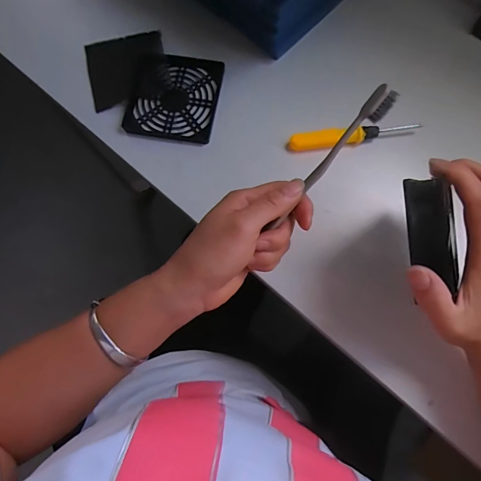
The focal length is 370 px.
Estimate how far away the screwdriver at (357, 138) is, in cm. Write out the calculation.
Edge pixels: (286, 145), (421, 125)
Actual span across the line of sight ≈ 14.3 cm
Apparent span = √((421 − 286)² + (145 − 125)²) = 136 px
Distance = focal length × actual span / apparent span = 370 × 14.3 / 136 = 38.9 cm
